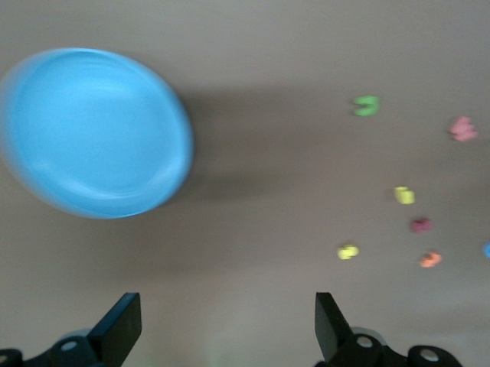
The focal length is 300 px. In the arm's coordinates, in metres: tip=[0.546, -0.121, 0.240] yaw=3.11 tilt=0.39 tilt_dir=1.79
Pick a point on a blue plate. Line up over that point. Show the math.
Blue plate: at (96, 133)
Where the gripper would land: (218, 149)
Gap right in the image ≈ -0.143 m
Gap up in the image ≈ 0.030 m
Image right, in the arm's axes = (cos(yaw), sin(yaw)) = (cos(3.11), sin(3.11)) = (-1.000, 0.032)
Image up, in the arm's axes = (-sin(yaw), cos(yaw)) = (-0.032, -1.000)
Move = gap right × image right + gap up × image up = -0.143 × (-1.000, 0.032) + 0.030 × (-0.032, -1.000) = (0.142, -0.035) m
Goal = tip + move = (0.546, -0.121) + (0.142, -0.035) = (0.688, -0.156) m
Length of the move = √(0.142² + (-0.035)²) = 0.146 m
Lined up already (within 0.02 m)? 0.146 ≥ 0.02, so no
